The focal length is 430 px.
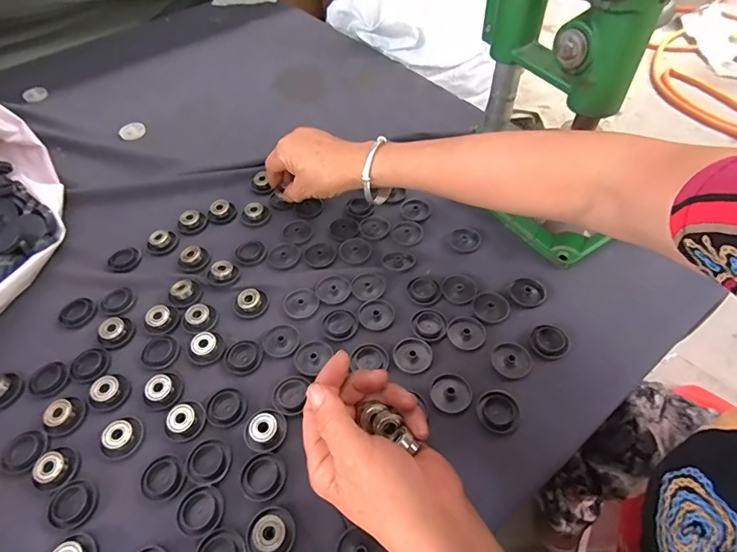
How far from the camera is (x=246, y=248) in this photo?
1.542 ft

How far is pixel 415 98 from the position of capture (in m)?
0.63

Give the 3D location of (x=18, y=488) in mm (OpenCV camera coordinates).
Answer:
(-265, 161, 327)

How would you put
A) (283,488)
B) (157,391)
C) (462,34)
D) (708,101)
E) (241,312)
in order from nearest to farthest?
(283,488) → (157,391) → (241,312) → (462,34) → (708,101)

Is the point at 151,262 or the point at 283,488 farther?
the point at 151,262

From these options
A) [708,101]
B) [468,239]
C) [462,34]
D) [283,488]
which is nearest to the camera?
[283,488]

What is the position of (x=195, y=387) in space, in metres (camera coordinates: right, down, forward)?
(-0.150, 0.096, 0.373)

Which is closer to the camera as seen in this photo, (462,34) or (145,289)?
(145,289)

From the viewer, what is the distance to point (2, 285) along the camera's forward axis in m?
0.41

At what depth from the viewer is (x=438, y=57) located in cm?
78.3

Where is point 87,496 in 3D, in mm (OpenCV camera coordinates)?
(-210, 165, 322)

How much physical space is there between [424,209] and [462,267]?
9.3cm

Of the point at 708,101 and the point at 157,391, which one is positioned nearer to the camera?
the point at 157,391

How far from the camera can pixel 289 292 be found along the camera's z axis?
1.407ft

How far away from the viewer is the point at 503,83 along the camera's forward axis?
0.45m

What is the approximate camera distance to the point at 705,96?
1469 mm

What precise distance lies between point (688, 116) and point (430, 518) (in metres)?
1.68

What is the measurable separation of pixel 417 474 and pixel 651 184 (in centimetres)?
23.3

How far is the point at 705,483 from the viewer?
0.25 m

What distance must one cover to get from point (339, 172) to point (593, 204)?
0.22 metres

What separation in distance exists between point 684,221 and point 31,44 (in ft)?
3.19

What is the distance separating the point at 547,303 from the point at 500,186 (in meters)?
0.13

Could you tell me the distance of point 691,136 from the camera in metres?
1.39
